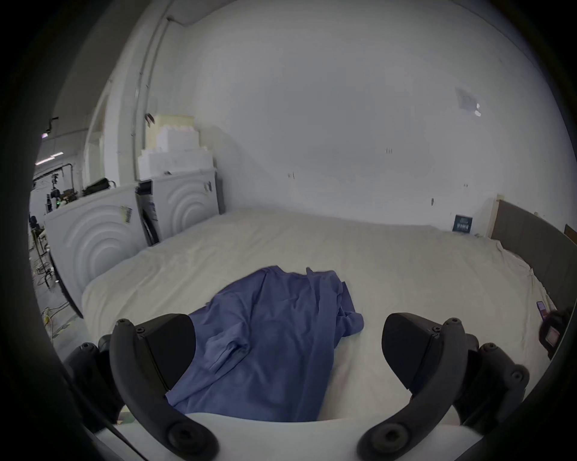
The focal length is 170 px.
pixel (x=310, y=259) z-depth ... 58cm
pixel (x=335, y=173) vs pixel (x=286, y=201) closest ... Pixel (x=335, y=173)
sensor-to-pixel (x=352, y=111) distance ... 84cm
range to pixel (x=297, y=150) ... 106cm
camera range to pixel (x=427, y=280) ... 42cm
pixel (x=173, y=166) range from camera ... 88cm
